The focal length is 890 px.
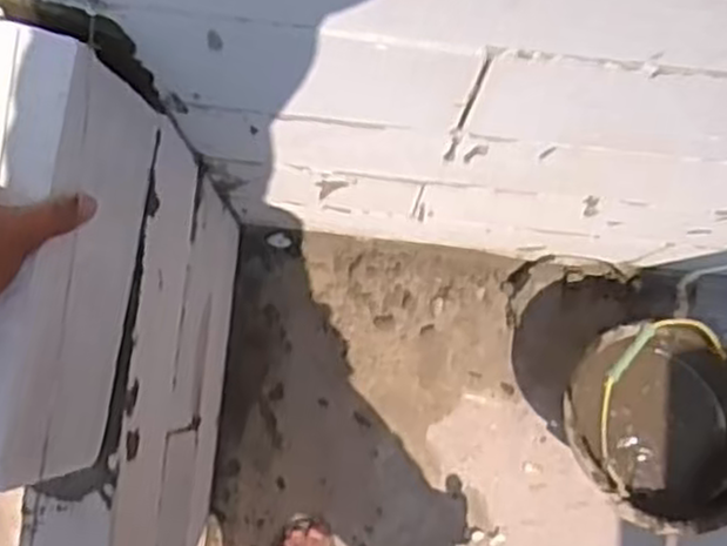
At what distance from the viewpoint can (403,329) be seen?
4.512 ft

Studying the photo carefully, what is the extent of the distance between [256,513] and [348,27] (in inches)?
36.35

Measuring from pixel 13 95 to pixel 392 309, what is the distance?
85.6 cm

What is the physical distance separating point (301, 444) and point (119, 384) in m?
0.628

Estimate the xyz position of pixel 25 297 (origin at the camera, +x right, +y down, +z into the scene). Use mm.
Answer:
(-209, 16, 558)

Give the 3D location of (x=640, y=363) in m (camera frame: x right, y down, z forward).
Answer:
(0.395, 0.129, 1.257)

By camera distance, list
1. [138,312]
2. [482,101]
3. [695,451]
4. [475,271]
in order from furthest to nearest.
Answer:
[475,271], [695,451], [138,312], [482,101]

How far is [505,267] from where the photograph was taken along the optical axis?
1.360 meters

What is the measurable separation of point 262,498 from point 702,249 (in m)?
0.719

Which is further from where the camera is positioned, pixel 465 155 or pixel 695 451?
pixel 695 451

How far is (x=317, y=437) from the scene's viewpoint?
135.3 cm

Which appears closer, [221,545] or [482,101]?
[482,101]

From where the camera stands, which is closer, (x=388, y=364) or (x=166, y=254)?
(x=166, y=254)

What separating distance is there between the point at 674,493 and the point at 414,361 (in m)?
0.423

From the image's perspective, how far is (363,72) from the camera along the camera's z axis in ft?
2.117

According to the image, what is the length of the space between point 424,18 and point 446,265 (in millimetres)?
839

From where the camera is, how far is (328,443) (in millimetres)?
1353

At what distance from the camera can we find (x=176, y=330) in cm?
93.9

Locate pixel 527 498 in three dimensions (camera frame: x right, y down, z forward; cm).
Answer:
(25.0, 34.3, 133.7)

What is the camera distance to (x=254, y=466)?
1.334m

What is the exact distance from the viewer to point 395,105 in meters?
0.722

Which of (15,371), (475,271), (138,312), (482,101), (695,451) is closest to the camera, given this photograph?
(15,371)

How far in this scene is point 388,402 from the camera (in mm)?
1363
